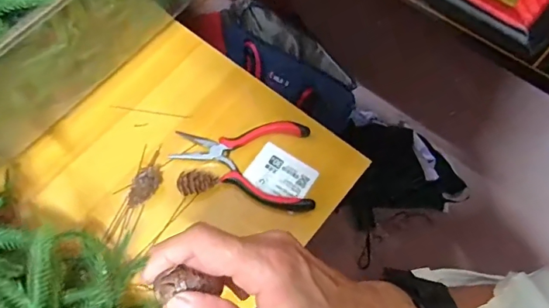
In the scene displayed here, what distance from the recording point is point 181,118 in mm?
453

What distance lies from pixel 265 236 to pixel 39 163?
287 mm

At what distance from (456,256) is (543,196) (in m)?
0.23

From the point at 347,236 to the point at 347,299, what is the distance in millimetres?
680

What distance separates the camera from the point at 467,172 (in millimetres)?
980

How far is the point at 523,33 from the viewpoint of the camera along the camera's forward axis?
11.84 inches

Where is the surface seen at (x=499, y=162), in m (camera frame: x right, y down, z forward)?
(0.500, 0.018, 1.015)

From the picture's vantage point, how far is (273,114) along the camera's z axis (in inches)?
17.75

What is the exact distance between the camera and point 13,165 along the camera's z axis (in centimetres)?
43.4

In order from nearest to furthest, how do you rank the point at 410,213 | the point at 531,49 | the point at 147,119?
the point at 531,49, the point at 147,119, the point at 410,213

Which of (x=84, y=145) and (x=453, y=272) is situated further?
(x=84, y=145)

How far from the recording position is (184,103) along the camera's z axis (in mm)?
460

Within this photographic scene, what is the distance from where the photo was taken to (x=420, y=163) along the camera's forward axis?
3.112 ft

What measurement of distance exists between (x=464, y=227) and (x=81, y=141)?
2.756ft

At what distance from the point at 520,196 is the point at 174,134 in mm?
881

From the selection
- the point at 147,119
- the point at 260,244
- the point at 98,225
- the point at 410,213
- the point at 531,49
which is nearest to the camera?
the point at 260,244

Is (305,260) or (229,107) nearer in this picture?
(305,260)

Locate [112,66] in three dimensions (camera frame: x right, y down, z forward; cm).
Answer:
(-16.8, -9.2, 47.5)

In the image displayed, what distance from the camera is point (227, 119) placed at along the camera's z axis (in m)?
0.45

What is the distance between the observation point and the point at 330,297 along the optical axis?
9.87 inches

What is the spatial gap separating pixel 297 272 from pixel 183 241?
64mm

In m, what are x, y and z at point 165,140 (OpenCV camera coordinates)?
(-0.106, -0.013, 0.445)
